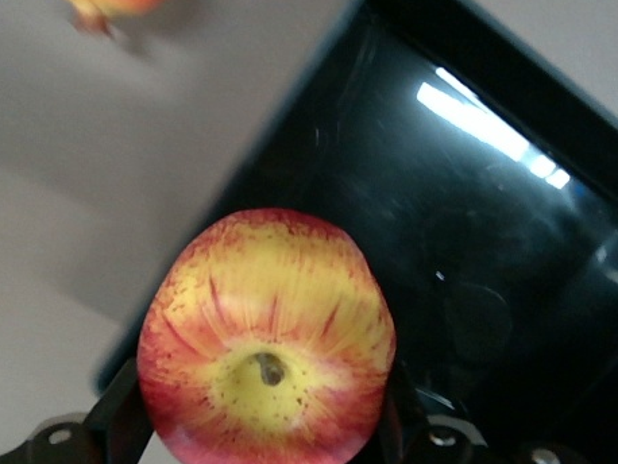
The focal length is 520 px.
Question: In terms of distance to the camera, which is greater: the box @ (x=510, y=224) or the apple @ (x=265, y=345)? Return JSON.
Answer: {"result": "box"}

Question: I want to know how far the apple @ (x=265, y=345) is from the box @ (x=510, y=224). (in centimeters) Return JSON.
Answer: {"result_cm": 25.5}

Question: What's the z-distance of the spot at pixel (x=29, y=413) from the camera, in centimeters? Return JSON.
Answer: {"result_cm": 37.3}

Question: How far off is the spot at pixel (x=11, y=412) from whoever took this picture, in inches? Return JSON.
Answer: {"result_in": 14.6}

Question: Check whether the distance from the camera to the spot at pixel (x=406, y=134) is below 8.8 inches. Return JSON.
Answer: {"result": false}

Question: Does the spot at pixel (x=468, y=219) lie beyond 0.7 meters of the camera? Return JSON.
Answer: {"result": false}

